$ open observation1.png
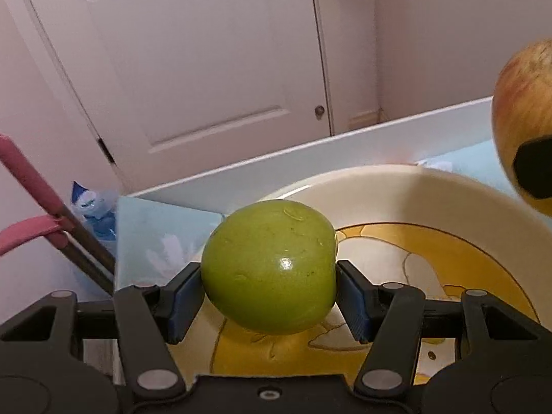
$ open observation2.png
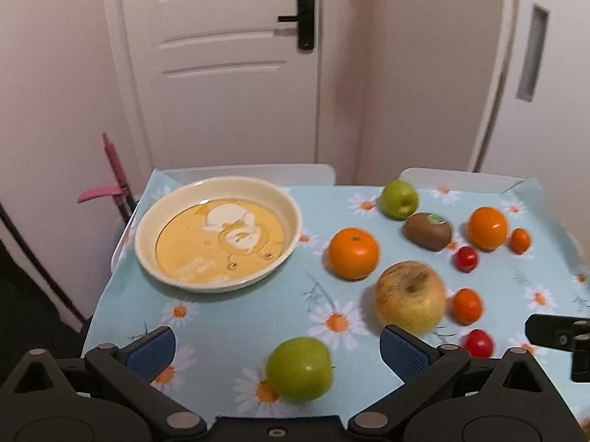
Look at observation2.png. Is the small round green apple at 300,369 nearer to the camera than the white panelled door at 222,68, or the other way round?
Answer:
the small round green apple
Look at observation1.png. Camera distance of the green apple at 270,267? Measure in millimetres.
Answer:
123 mm
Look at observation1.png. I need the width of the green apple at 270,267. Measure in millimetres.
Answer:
49 mm
